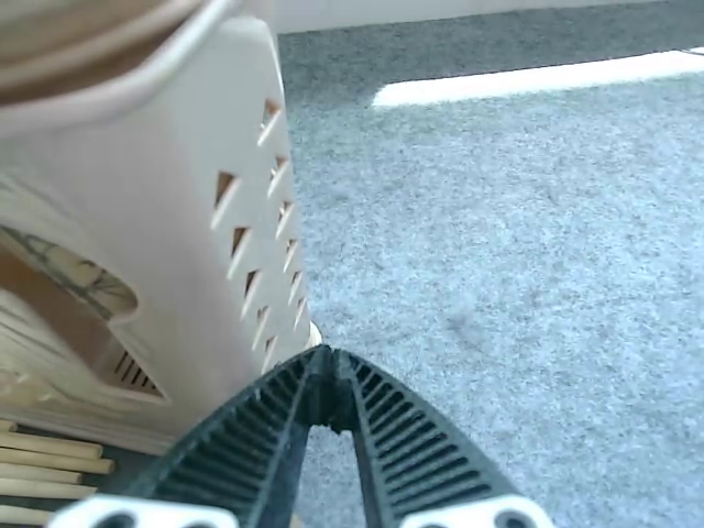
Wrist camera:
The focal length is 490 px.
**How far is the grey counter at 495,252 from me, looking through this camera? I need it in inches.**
10.0 inches.

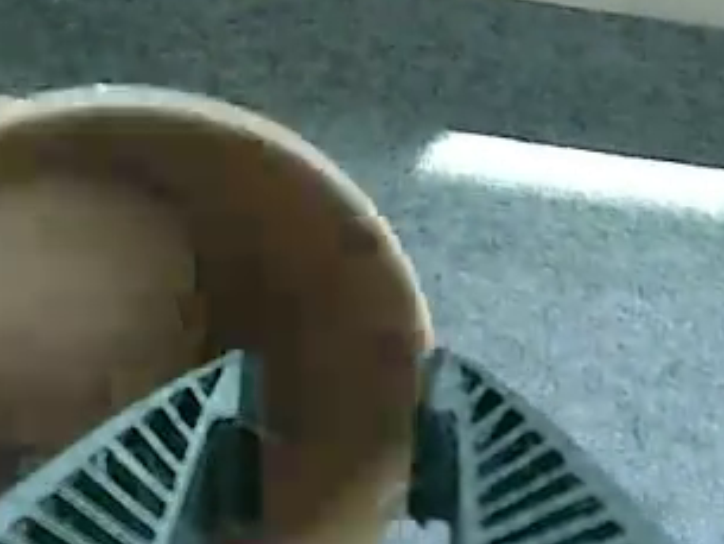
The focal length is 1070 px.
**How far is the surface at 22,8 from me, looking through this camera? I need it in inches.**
17.8 inches.

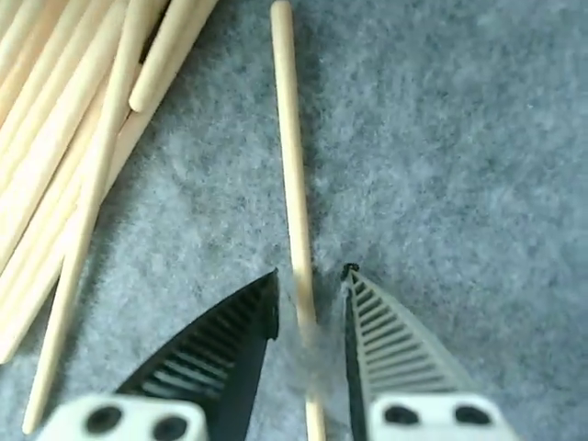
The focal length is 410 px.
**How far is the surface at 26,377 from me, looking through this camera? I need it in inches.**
6.3 inches.

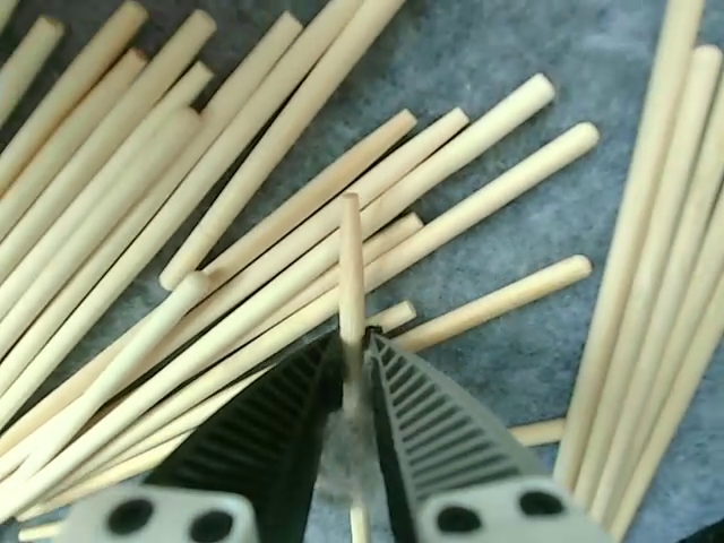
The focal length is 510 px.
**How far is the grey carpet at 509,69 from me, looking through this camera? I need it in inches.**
3.9 inches.

